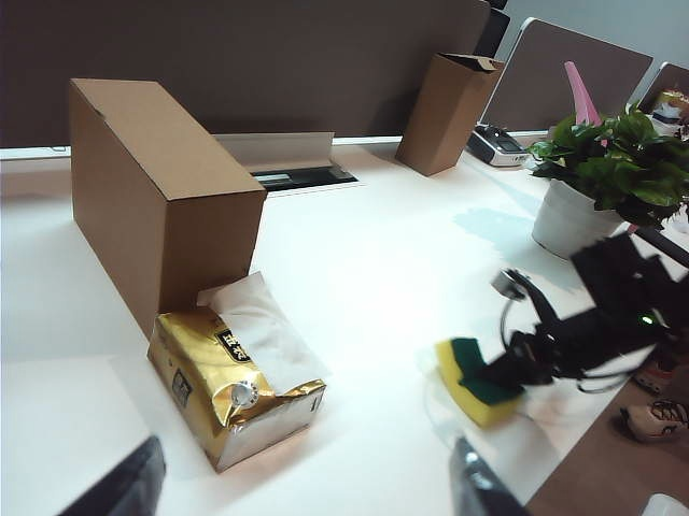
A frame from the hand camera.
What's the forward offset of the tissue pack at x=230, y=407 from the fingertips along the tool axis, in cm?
Something like 21.2 centimeters.

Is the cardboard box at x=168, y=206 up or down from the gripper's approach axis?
Go down.

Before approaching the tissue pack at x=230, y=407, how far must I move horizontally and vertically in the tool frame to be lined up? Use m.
It's 0.088 meters to the left and 0.207 meters down.

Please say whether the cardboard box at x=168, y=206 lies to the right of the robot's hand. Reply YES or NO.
NO.

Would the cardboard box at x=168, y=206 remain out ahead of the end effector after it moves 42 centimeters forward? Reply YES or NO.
NO.

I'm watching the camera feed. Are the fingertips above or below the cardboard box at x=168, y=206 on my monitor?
In the picture, the fingertips are below the cardboard box at x=168, y=206.

